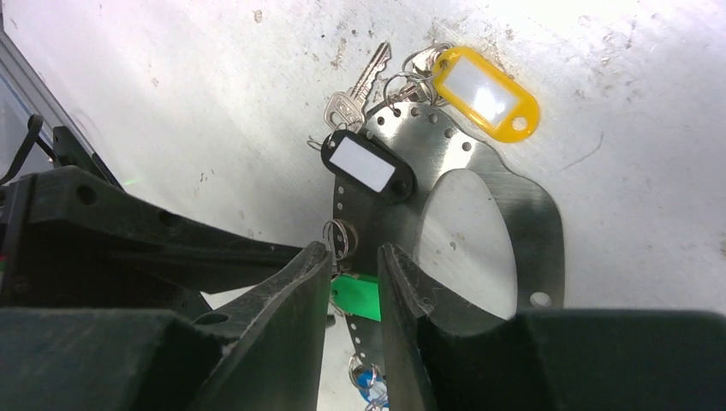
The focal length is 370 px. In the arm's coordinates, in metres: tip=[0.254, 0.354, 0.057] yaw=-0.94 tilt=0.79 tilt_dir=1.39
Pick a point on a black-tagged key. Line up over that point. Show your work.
Black-tagged key: pixel (359, 162)
Going straight down, the gripper lands at: (410, 214)
Error right in the image ≈ -0.021 m
Error up in the image ≈ 0.028 m
Image right, in the arm's axes = (cos(yaw), sin(yaw)) = (cos(-0.94), sin(-0.94)) = (0.590, -0.808)
Image up, in the arm's axes = (-sin(yaw), cos(yaw)) = (0.808, 0.590)
Move = error right × image right + error up × image up = -0.021 × (0.590, -0.808) + 0.028 × (0.808, 0.590) = (0.010, 0.033) m
Target = tip + move = (0.254, 0.354) + (0.010, 0.033) = (0.264, 0.387) m
Distance to move = √(0.010² + 0.033²) = 0.034 m
Lined up before moving (within 0.02 m)? 0.034 ≥ 0.02, so no
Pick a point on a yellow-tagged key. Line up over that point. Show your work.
Yellow-tagged key: pixel (492, 100)
Going straight down, the gripper lands at: (410, 214)
Error right in the image ≈ 0.035 m
Error up in the image ≈ 0.057 m
Image right, in the arm's axes = (cos(yaw), sin(yaw)) = (cos(-0.94), sin(-0.94)) = (0.590, -0.808)
Image up, in the arm's axes = (-sin(yaw), cos(yaw)) = (0.808, 0.590)
Move = error right × image right + error up × image up = 0.035 × (0.590, -0.808) + 0.057 × (0.808, 0.590) = (0.067, 0.005) m
Target = tip + move = (0.254, 0.354) + (0.067, 0.005) = (0.321, 0.359) m
Distance to move = √(0.067² + 0.005²) = 0.067 m
Lined up before moving (within 0.02 m)? 0.067 ≥ 0.02, so no
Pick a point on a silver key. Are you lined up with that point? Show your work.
Silver key: pixel (346, 103)
Going straight down, the gripper lands at: (410, 214)
Error right in the image ≈ -0.039 m
Error up in the image ≈ 0.053 m
Image right, in the arm's axes = (cos(yaw), sin(yaw)) = (cos(-0.94), sin(-0.94)) = (0.590, -0.808)
Image up, in the arm's axes = (-sin(yaw), cos(yaw)) = (0.808, 0.590)
Move = error right × image right + error up × image up = -0.039 × (0.590, -0.808) + 0.053 × (0.808, 0.590) = (0.020, 0.063) m
Target = tip + move = (0.254, 0.354) + (0.020, 0.063) = (0.274, 0.417) m
Distance to move = √(0.020² + 0.063²) = 0.066 m
Lined up (within 0.02 m)? 0.066 ≥ 0.02, so no
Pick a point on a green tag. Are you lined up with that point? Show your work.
Green tag: pixel (354, 291)
Going straight down, the gripper lands at: (410, 214)
Error right in the image ≈ -0.028 m
Error up in the image ≈ -0.050 m
Image right, in the arm's axes = (cos(yaw), sin(yaw)) = (cos(-0.94), sin(-0.94)) = (0.590, -0.808)
Image up, in the arm's axes = (-sin(yaw), cos(yaw)) = (0.808, 0.590)
Move = error right × image right + error up × image up = -0.028 × (0.590, -0.808) + (-0.050) × (0.808, 0.590) = (-0.057, -0.007) m
Target = tip + move = (0.254, 0.354) + (-0.057, -0.007) = (0.197, 0.347) m
Distance to move = √((-0.057)² + (-0.007)²) = 0.057 m
Lined up (within 0.02 m)? 0.057 ≥ 0.02, so no
